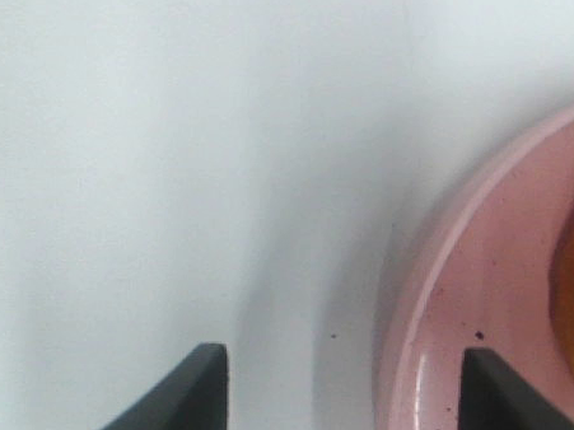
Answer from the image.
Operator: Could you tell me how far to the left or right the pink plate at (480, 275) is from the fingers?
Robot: Right: 4.3cm
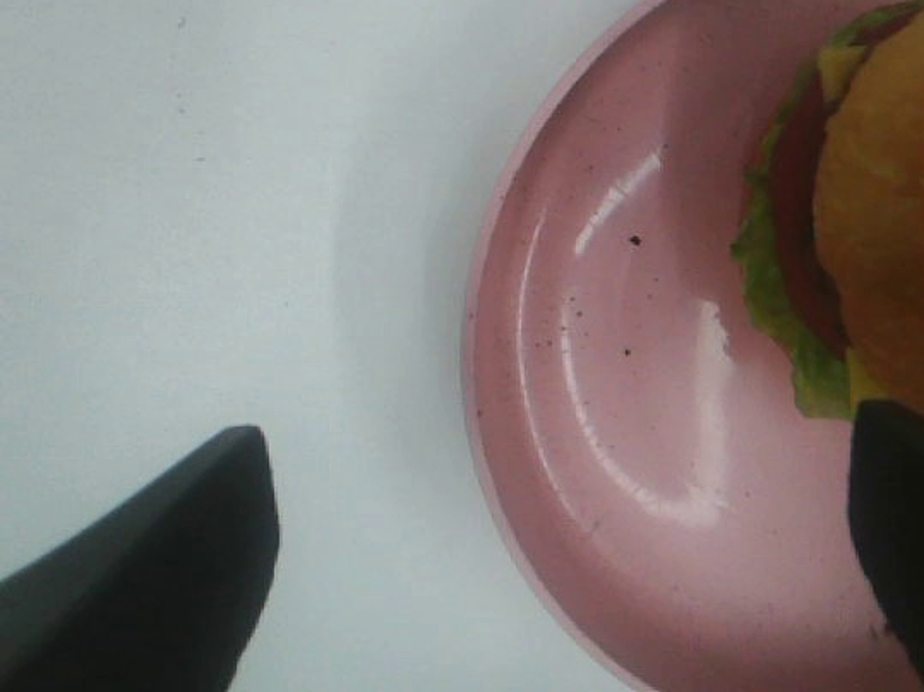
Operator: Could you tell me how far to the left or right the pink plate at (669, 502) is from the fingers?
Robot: Right: 3.4cm
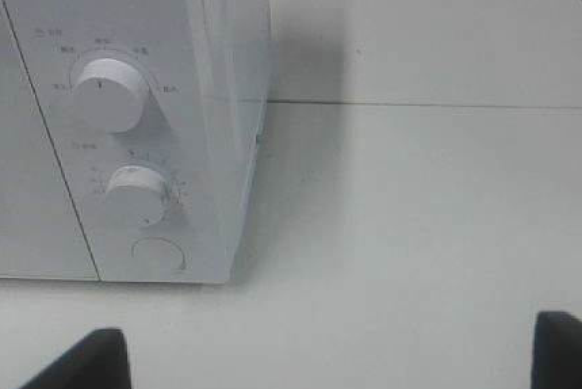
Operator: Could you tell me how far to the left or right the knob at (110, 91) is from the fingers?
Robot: Left: 10.2cm
